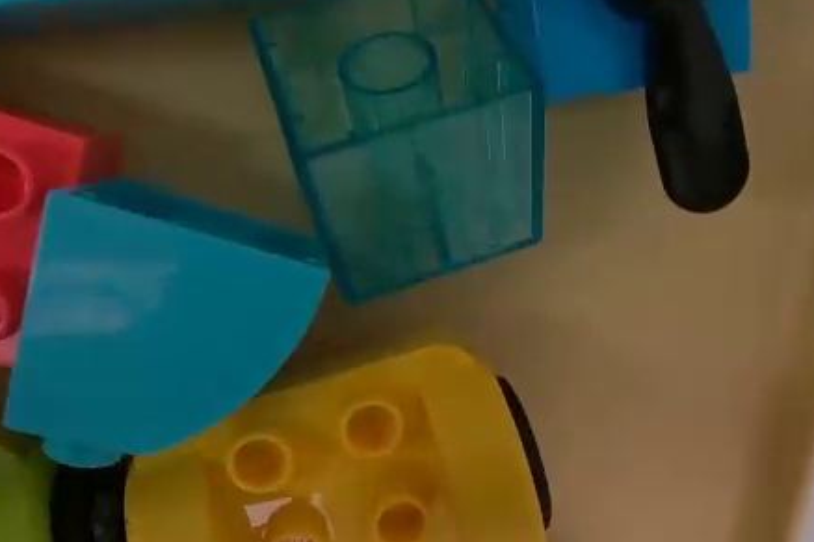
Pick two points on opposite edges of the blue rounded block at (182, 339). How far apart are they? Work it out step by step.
Physical size ~ 3.2 cm
Edge pixels: (25, 307), (285, 361)
Apparent size = sqrt((285 - 25)**2 + (361 - 307)**2) = 266 px
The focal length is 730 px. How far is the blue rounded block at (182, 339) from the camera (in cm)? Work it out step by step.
Distance from the camera = focal length * physical size / apparent size = 730 * 3.2 / 266 = 8.8 cm
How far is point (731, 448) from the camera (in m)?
0.151
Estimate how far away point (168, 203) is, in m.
0.102
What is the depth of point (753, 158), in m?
0.134
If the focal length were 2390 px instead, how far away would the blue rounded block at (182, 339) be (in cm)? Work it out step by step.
Distance from the camera = focal length * physical size / apparent size = 2390 * 3.2 / 266 = 28.8 cm
